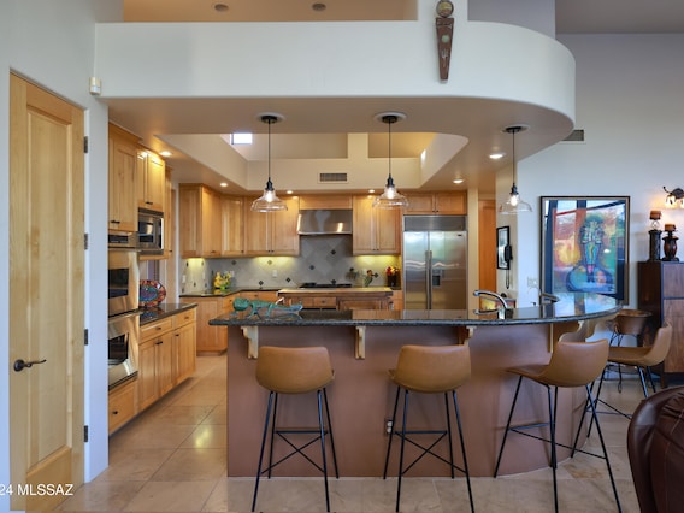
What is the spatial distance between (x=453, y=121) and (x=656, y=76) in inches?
126

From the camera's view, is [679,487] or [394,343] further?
[394,343]

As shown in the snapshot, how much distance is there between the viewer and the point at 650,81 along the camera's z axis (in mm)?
4579

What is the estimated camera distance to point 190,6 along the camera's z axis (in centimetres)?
400

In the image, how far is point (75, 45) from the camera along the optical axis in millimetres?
2558

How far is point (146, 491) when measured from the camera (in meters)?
2.61

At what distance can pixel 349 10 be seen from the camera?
4.04m

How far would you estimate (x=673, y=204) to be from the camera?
4.46 meters

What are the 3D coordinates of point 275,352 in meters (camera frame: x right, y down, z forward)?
(-0.37, 0.54, 2.37)

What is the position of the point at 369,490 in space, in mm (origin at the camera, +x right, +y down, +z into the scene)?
(168, 1437, 2580)

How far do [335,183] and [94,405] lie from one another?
4371mm

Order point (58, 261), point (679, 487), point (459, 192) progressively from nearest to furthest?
point (679, 487) < point (58, 261) < point (459, 192)

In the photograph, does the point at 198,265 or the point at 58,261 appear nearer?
the point at 58,261

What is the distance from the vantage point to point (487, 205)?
7.47m

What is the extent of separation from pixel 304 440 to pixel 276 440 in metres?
0.18

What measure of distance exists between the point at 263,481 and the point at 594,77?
5113 millimetres

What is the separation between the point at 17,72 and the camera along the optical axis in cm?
214

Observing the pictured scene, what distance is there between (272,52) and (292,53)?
121 millimetres

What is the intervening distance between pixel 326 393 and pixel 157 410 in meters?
2.12

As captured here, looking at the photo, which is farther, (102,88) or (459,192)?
(459,192)

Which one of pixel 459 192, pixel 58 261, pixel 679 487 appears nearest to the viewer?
pixel 679 487

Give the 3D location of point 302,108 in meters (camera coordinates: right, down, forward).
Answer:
(-0.27, -1.01, 2.89)

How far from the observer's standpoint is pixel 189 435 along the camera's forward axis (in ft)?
11.3
